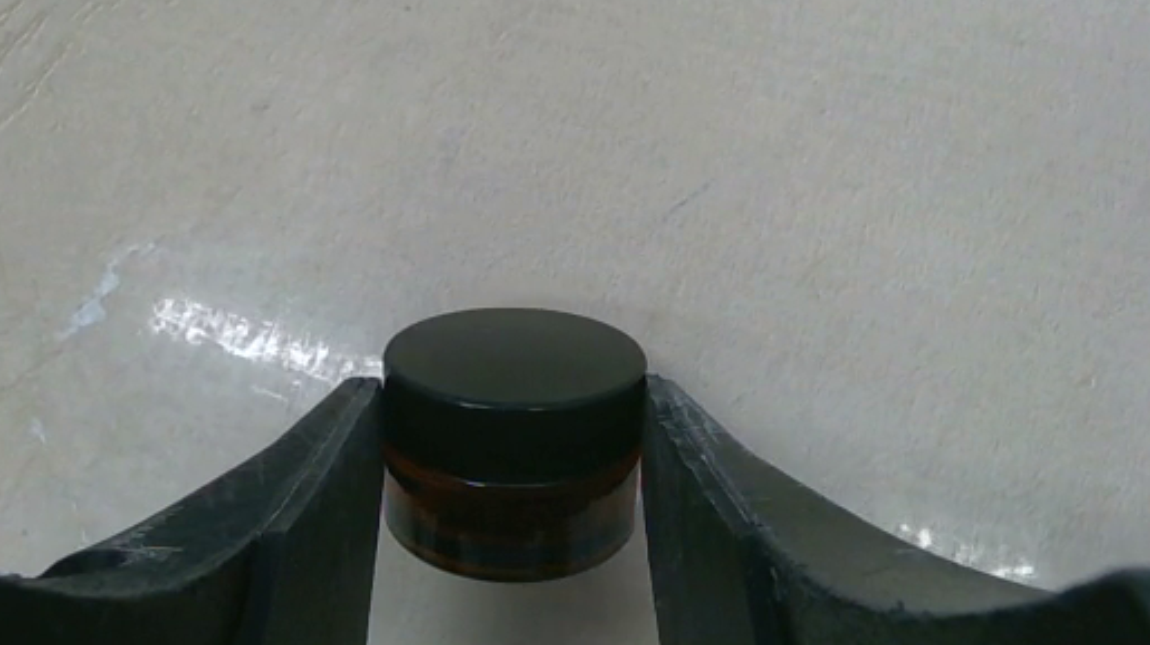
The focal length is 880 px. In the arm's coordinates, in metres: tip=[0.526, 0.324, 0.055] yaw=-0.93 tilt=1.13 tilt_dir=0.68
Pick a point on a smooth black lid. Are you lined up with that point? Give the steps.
Smooth black lid: pixel (512, 367)
Going straight down, the gripper lands at: (514, 400)
Gap right in the image ≈ 0.001 m
Gap up in the image ≈ 0.004 m
Image right, in the arm's axes = (cos(yaw), sin(yaw)) = (cos(-0.93), sin(-0.93)) = (0.598, -0.802)
Image up, in the arm's axes = (-sin(yaw), cos(yaw)) = (0.802, 0.598)
Move = gap right × image right + gap up × image up = 0.001 × (0.598, -0.802) + 0.004 × (0.802, 0.598) = (0.004, 0.002) m
New position = tip + move = (0.526, 0.324) + (0.004, 0.002) = (0.530, 0.326) m
Length of the move = √(0.004² + 0.002²) = 0.004 m
Lined up (within 0.02 m)? 0.004 < 0.02, so yes
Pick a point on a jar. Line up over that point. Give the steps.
Jar: pixel (512, 516)
Going straight down, the gripper lands at: (514, 400)
Gap right in the image ≈ 0.002 m
Gap up in the image ≈ -0.019 m
Image right, in the arm's axes = (cos(yaw), sin(yaw)) = (cos(-0.93), sin(-0.93)) = (0.598, -0.802)
Image up, in the arm's axes = (-sin(yaw), cos(yaw)) = (0.802, 0.598)
Move = gap right × image right + gap up × image up = 0.002 × (0.598, -0.802) + (-0.019) × (0.802, 0.598) = (-0.014, -0.013) m
New position = tip + move = (0.526, 0.324) + (-0.014, -0.013) = (0.512, 0.311) m
Length of the move = √((-0.014)² + (-0.013)²) = 0.019 m
Lined up already (within 0.02 m)? 0.019 < 0.02, so yes
